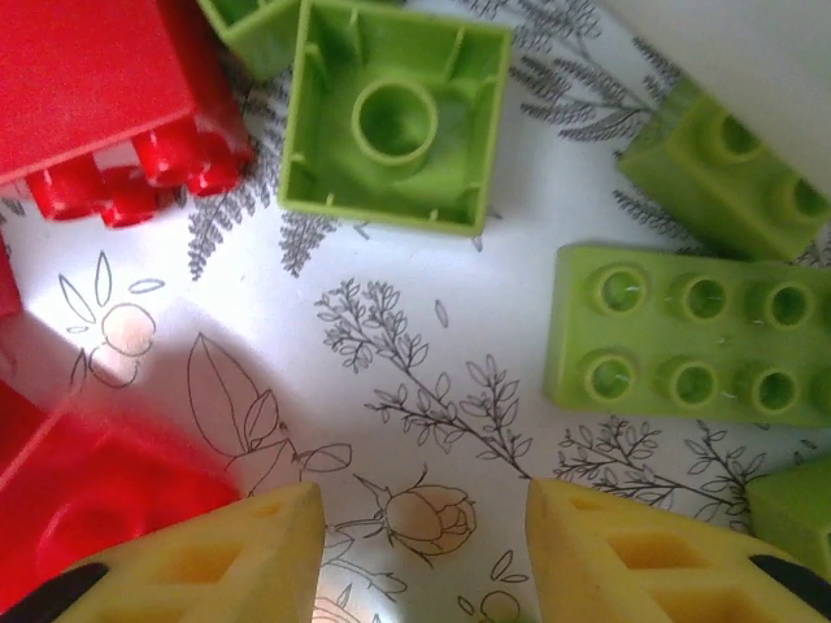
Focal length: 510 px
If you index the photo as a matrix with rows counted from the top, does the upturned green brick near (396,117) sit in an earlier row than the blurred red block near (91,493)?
yes
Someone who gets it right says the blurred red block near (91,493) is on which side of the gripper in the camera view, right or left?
left
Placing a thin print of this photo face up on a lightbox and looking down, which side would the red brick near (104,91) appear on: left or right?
left
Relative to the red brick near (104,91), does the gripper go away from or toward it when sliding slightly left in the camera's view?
toward
